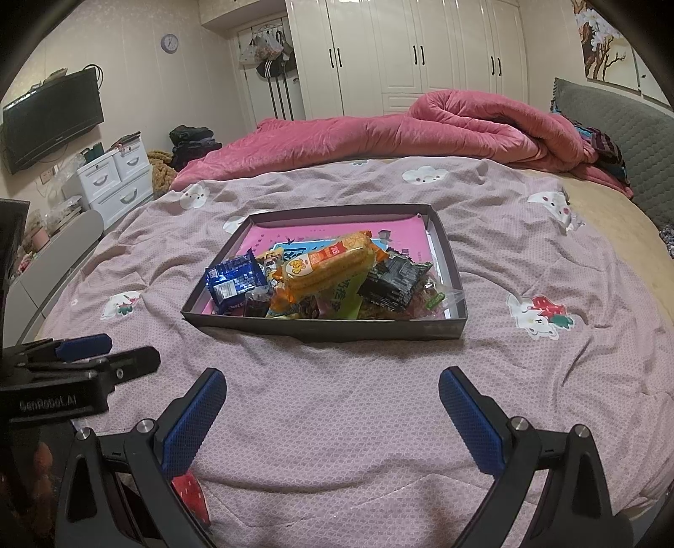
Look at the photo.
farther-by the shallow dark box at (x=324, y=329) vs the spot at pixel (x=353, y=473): 8.5 centimetres
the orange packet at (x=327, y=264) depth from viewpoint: 22.1 centimetres
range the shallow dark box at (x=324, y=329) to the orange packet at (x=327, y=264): 6.0 centimetres
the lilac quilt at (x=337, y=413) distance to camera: 19.2 centimetres
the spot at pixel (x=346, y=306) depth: 24.7 centimetres
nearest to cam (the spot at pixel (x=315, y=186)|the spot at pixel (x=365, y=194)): the spot at pixel (x=365, y=194)
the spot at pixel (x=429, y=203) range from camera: 38.8 centimetres
